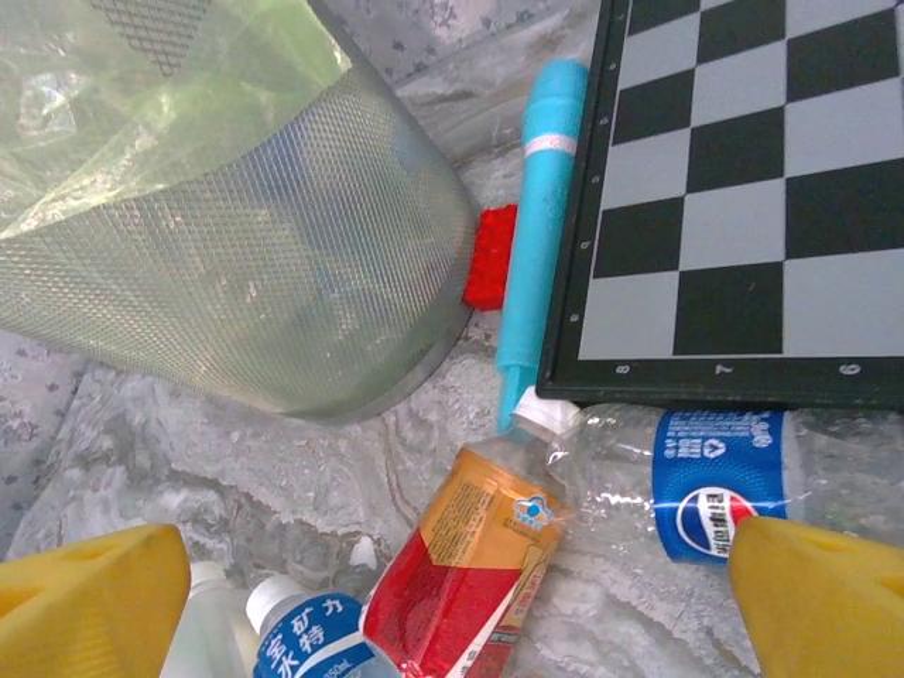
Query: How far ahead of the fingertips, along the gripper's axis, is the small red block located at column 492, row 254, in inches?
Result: Approx. 10.0 inches
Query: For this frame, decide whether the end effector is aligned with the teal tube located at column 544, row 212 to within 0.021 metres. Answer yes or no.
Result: No
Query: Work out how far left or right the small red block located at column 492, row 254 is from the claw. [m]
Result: 0.023 metres to the right
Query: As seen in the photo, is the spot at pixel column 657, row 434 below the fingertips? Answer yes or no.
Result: No
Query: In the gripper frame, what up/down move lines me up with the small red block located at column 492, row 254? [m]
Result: 0.024 metres down
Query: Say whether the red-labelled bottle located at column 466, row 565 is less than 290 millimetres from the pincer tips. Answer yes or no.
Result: Yes
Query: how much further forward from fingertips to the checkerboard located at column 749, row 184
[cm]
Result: Approx. 17.1 centimetres
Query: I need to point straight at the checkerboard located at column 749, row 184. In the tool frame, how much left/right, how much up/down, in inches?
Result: 5.0 inches to the right, then 1.3 inches up
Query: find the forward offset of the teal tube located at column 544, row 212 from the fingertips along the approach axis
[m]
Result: Approx. 0.237 metres
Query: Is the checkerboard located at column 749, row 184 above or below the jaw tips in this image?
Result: Above
